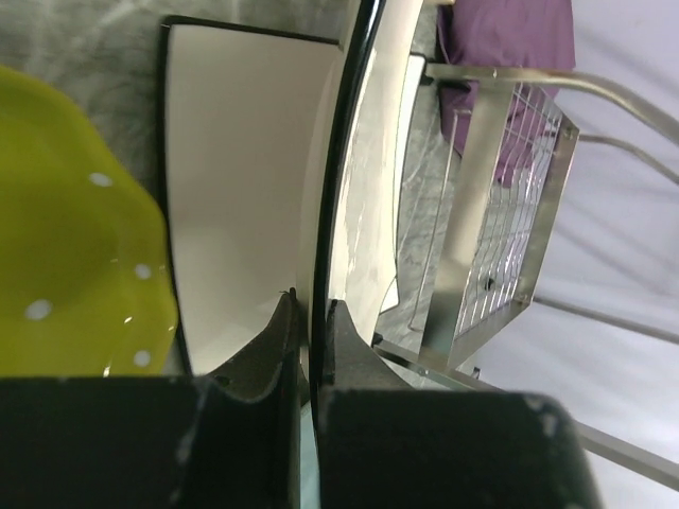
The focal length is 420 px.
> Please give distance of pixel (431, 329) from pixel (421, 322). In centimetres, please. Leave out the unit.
13
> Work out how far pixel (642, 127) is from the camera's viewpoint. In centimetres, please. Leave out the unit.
64
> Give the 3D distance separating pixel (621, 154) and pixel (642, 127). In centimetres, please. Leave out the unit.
5
